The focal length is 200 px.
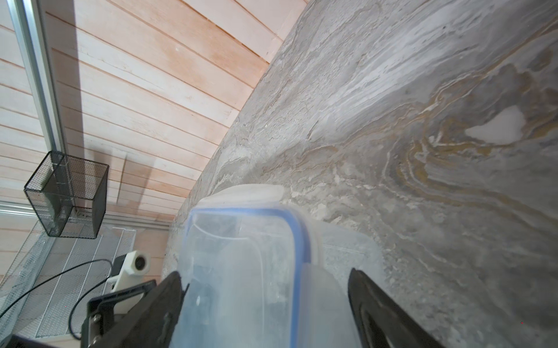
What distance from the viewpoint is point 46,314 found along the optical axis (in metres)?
0.624

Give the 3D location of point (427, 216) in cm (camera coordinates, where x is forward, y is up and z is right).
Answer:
(12.5, -2.7, 10.3)

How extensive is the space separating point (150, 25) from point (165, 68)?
77mm

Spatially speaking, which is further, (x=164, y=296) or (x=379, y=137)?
(x=379, y=137)

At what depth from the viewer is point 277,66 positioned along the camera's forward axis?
363 millimetres

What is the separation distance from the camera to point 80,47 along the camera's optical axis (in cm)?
39.2

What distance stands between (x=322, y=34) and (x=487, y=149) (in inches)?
9.16

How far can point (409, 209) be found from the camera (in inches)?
5.30

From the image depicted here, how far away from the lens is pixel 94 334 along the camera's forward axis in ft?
0.691

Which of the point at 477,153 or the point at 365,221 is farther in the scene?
the point at 365,221

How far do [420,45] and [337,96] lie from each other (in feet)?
0.256

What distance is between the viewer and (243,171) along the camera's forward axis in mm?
387

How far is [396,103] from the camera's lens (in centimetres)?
15.9

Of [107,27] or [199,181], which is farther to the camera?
[199,181]

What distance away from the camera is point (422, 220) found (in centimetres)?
12.7

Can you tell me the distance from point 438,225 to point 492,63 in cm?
9.5

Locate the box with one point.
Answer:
[241, 256]

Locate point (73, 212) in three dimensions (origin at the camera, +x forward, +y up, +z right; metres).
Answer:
(0.757, -0.148, -0.752)
